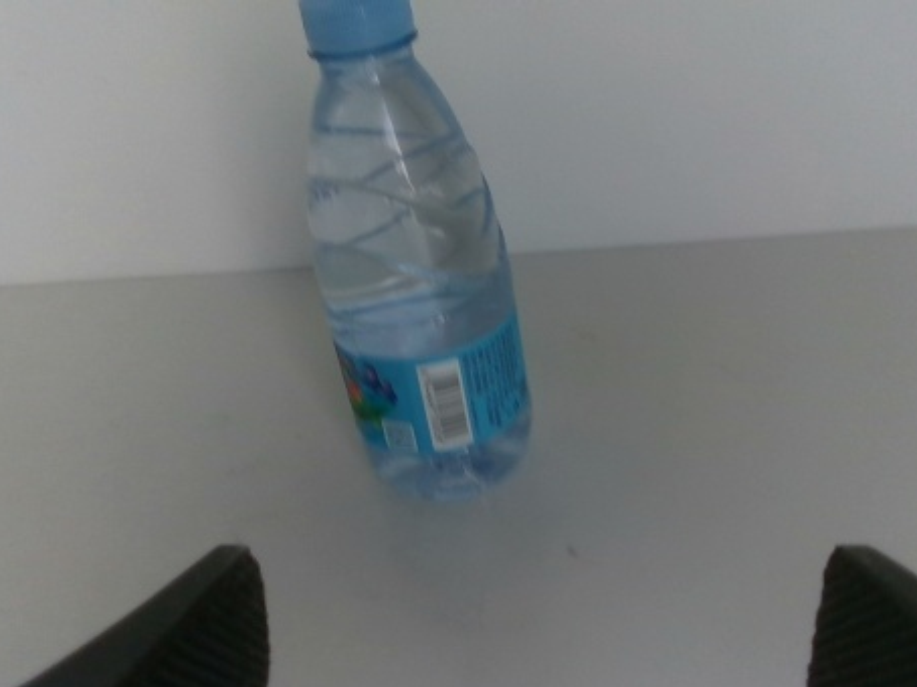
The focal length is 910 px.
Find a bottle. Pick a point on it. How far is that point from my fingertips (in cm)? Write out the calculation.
Where the fingertips would meet: pixel (546, 606), depth ≈ 11.9 cm
Bottle: pixel (411, 255), depth ≈ 30.6 cm
Ahead = object depth - fingertip depth = 30.6 - 11.9 = 18.7 cm
Right of the fingertips ≈ -3.5 cm
Down from the fingertips ≈ -6.7 cm
Straight-line distance = sqrt(ahead^2 + right^2 + down^2) = sqrt(18.7^2 + (-3.5)^2 + (-6.7)^2) = 20.2 cm
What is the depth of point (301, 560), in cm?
32.3
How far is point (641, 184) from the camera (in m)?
0.484
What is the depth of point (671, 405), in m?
0.380
